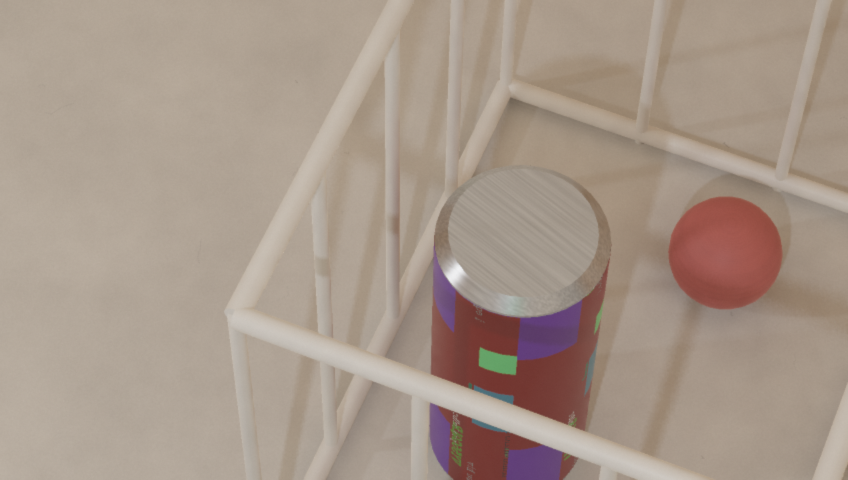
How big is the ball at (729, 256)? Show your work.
Real size ≈ 3.9 cm
Edges: (685, 212), (765, 292)
Size in pixels = √((765 − 685)² + (292 − 212)²) = 113 px
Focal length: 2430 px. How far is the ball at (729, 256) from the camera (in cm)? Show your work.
Distance = focal length × real size / size in pixels = 2430 × 3.9 / 113 = 83.9 cm
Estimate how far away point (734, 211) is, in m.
0.841
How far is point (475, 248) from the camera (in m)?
0.721
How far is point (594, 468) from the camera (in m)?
0.832
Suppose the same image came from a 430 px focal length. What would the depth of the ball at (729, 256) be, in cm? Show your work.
Distance = focal length × real size / size in pixels = 430 × 3.9 / 113 = 14.8 cm
